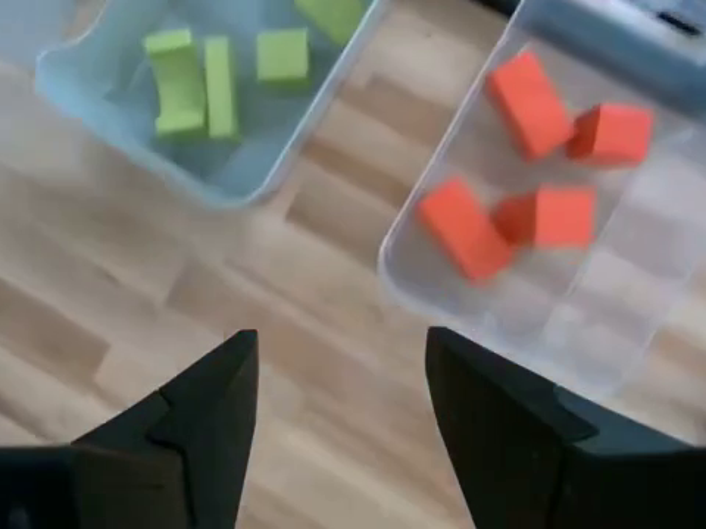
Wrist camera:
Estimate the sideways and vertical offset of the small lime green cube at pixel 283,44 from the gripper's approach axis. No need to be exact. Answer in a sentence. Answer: To line the gripper up with the small lime green cube at pixel 283,44 in its own frame, it should move 2cm to the left and 8cm up.
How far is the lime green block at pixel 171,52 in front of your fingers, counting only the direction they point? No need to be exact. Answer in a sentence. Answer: Ignoring sideways offset, the lime green block at pixel 171,52 is ahead of the fingertips along the tool axis by 22cm.
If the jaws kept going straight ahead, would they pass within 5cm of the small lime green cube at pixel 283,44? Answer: nope
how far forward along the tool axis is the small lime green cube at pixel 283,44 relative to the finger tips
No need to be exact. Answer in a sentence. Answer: For the fingertips to be even with the small lime green cube at pixel 283,44, the arm must advance 22cm.
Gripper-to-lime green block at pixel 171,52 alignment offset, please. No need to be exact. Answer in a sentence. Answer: To center the lime green block at pixel 171,52 on the tool axis, the gripper moves 9cm to the left and 8cm up.
